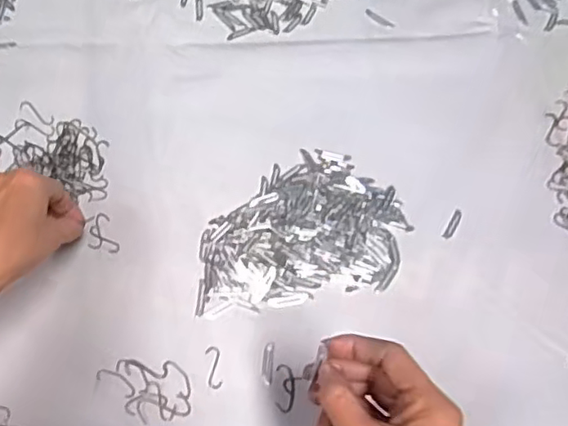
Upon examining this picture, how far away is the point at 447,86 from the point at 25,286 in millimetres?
453

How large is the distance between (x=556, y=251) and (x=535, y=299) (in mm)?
53

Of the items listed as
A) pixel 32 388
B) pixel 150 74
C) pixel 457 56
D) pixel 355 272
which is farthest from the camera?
pixel 457 56

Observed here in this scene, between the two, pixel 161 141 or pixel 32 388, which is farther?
pixel 161 141

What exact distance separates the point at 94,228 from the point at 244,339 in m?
0.160

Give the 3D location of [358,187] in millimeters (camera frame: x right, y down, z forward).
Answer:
(63, -22, 578)

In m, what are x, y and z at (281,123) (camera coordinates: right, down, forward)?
(-0.006, -0.086, 0.602)

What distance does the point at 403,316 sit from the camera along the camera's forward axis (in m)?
0.541

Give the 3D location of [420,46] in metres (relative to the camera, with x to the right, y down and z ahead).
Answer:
(0.135, -0.172, 0.681)

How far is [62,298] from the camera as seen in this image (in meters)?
0.476

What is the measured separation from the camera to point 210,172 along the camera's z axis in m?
0.565

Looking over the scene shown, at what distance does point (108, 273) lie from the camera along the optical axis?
1.626 ft

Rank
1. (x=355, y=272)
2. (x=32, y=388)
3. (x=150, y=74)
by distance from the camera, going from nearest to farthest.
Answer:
1. (x=32, y=388)
2. (x=355, y=272)
3. (x=150, y=74)

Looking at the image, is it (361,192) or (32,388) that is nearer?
(32,388)

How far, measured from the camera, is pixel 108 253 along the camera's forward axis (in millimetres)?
504

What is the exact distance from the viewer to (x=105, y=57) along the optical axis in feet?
1.958

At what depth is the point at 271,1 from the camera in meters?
0.666

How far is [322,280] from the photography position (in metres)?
0.534

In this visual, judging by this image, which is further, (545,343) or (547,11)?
(547,11)

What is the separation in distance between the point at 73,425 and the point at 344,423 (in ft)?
0.708

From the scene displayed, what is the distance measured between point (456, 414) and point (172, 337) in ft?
0.747

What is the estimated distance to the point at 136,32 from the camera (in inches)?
24.32

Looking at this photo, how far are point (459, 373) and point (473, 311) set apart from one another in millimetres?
56
